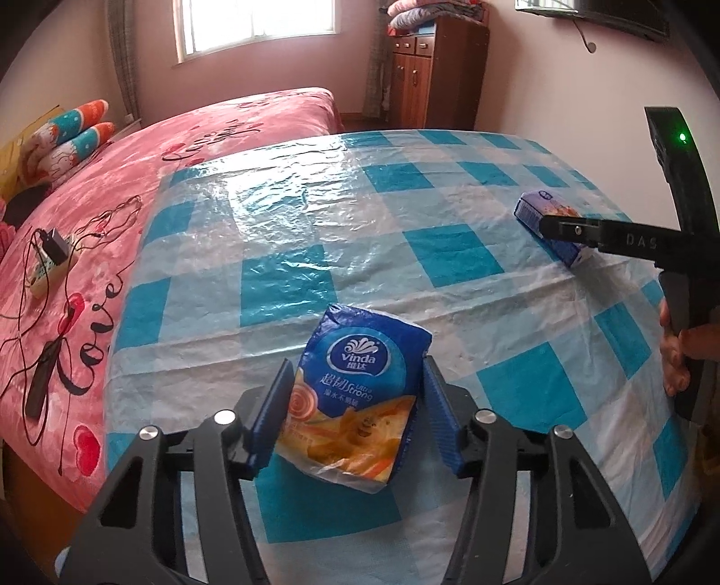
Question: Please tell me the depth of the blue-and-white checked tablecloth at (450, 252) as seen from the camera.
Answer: The blue-and-white checked tablecloth at (450, 252) sits about 7.1 in away.

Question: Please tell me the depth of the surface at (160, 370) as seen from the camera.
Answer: The surface at (160, 370) sits about 4.9 in away.

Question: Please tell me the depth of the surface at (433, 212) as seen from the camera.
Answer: The surface at (433, 212) sits about 8.3 in away.

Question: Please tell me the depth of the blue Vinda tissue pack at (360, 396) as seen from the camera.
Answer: The blue Vinda tissue pack at (360, 396) sits about 4.0 in away.

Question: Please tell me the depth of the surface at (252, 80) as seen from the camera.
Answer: The surface at (252, 80) sits about 67.6 in away.

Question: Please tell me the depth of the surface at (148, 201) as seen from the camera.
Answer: The surface at (148, 201) sits about 17.0 in away.

